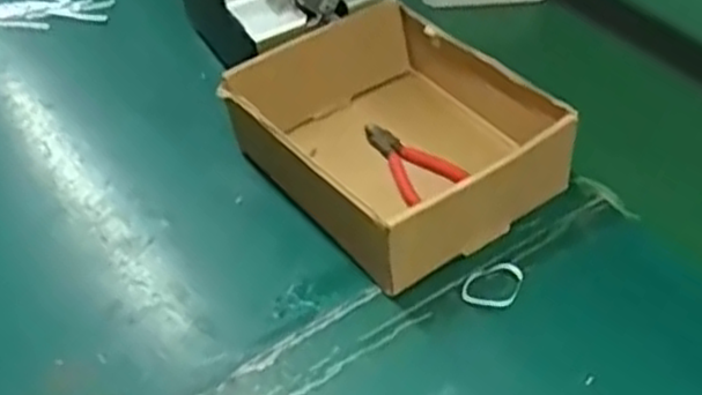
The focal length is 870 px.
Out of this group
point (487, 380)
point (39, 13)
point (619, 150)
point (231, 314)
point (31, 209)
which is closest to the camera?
point (487, 380)

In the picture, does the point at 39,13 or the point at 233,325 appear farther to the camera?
the point at 39,13

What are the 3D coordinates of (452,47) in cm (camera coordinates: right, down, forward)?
(8.0, -11.7, 68.3)

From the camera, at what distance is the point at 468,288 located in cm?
58.0

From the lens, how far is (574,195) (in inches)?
24.81

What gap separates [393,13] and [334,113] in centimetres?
9.6

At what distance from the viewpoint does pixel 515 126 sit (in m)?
0.640

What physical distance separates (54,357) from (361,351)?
0.202 m

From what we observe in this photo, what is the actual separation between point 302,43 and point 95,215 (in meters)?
0.210

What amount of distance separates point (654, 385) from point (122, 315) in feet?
1.148

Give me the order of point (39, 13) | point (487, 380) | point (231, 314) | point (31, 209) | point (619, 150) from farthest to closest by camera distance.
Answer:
point (39, 13)
point (31, 209)
point (619, 150)
point (231, 314)
point (487, 380)

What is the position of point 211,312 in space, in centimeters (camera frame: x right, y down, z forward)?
(-9.6, 7.9, 60.0)

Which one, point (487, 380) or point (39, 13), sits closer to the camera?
point (487, 380)

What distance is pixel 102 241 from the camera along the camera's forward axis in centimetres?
64.7

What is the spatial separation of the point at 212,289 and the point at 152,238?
0.069 metres

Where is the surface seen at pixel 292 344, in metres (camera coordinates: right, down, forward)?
(-0.038, 0.096, 0.565)

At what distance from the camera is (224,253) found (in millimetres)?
631

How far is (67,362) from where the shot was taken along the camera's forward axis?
1.866ft

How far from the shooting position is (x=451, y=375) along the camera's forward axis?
1.766 feet

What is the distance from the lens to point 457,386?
0.533 m

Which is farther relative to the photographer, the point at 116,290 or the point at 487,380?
the point at 116,290

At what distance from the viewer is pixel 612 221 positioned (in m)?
0.616

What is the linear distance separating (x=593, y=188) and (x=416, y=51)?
0.190 m
